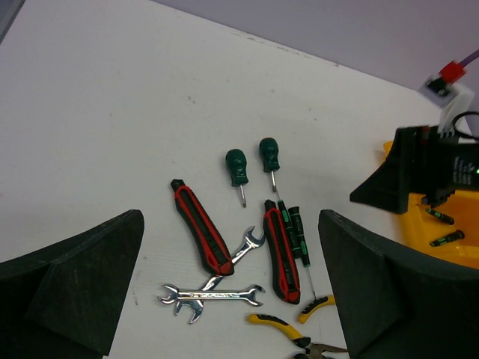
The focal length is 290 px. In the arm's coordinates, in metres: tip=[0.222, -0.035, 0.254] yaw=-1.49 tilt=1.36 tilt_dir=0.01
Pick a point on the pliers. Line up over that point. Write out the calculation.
Pliers: at (281, 325)
Spot straight below the gripper: (168, 284)
Gap right in the picture: about 0.156 m
Gap up in the picture: about -0.048 m
Picture right, in the arm's axes = (cos(yaw), sin(yaw)) = (cos(-1.49), sin(-1.49)) = (0.081, -0.997)
Picture up, in the arm's axes = (-sin(yaw), cos(yaw)) = (0.997, 0.081)
Move = gap right * picture right + gap up * picture up = 0.156 * (0.081, -0.997) + (-0.048) * (0.997, 0.081) = (-0.035, -0.159) m
Goal = tip + move = (0.222, -0.035) + (-0.035, -0.159) = (0.187, -0.194) m
Distance to move = sqrt((-0.035)^2 + (-0.159)^2) = 0.163 m
Lined up before moving (within 0.02 m)? 0.163 >= 0.02, so no
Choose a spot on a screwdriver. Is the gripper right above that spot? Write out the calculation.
Screwdriver: at (268, 145)
Spot straight below the gripper: (168, 284)
Gap right in the picture: about 0.140 m
Gap up in the picture: about 0.230 m
Picture right, in the arm's axes = (cos(yaw), sin(yaw)) = (cos(-1.49), sin(-1.49)) = (0.081, -0.997)
Picture up, in the arm's axes = (-sin(yaw), cos(yaw)) = (0.997, 0.081)
Move = gap right * picture right + gap up * picture up = 0.140 * (0.081, -0.997) + 0.230 * (0.997, 0.081) = (0.241, -0.121) m
Goal = tip + move = (0.222, -0.035) + (0.241, -0.121) = (0.463, -0.156) m
Distance to move = sqrt(0.241^2 + (-0.121)^2) = 0.270 m
Lined up (within 0.02 m)? 0.270 >= 0.02, so no
